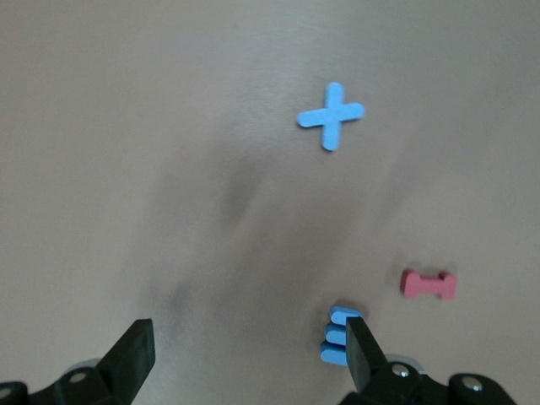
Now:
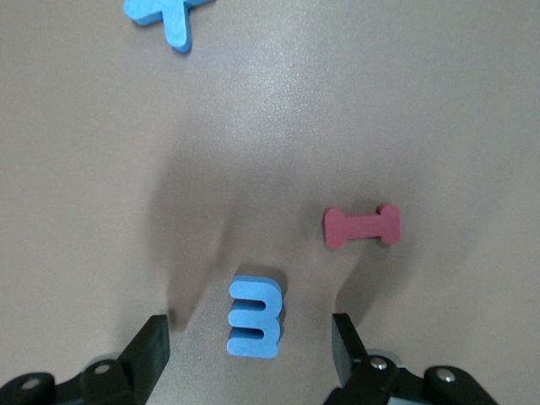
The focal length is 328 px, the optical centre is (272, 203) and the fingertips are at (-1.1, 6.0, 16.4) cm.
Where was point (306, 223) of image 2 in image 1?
[389, 277]
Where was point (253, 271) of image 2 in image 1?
[346, 305]
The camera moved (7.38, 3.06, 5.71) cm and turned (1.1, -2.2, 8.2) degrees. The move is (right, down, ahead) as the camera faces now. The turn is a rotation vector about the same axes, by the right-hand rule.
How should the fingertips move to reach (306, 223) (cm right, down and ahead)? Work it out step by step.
Same point in image 1: (389, 277)
Lens distortion: small
Without the rotation = (389, 277) rotated by (-1.1, 2.2, -8.2) degrees = (414, 266)
Parallax in x = 414 - 306 = 108 px
Pixels from centre = 414 - 272 = 142 px
Depth = (focal length * move right - pixels from centre * move ahead) / parallax = (328 * 7.38 - 142 * 5.71) / 108 = (2420.64 - 810.82) / 108 = 1609.82 / 108 = 14.9 cm
Right of the camera = (x - centre x) * depth / focal length = (306 - 272) * 14.9 / 328 = 1.5 cm
Down from the camera = (y - centre y) * depth / focal length = (223 - 203) * 14.9 / 328 = 0.9 cm
Offset = (right, down, depth) - fingertips = (1.5, 0.9, 14.9) - (-1.1, 6.0, 16.4) = (2.6, -5.1, -1.5) cm
Between the fingers? no
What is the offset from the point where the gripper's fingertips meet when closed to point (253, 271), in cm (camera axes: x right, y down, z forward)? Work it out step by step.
Same point in image 1: (346, 305)
Lens distortion: small
Without the rotation = (346, 305) rotated by (-1.1, 2.2, -8.2) degrees = (374, 300)
Parallax in x = 374 - 253 = 121 px
Pixels from centre = 374 - 272 = 102 px
Depth = (focal length * move right - pixels from centre * move ahead) / parallax = (328 * 7.38 - 102 * 5.71) / 121 = (2420.64 - 582.42) / 121 = 1838.22 / 121 = 15.2 cm
Right of the camera = (x - centre x) * depth / focal length = (253 - 272) * 15.2 / 328 = -0.9 cm
Down from the camera = (y - centre y) * depth / focal length = (271 - 203) * 15.2 / 328 = 3.2 cm
Offset = (right, down, depth) - fingertips = (-0.9, 3.2, 15.2) - (-1.1, 6.0, 16.4) = (0.2, -2.8, -1.2) cm
Between the fingers? no
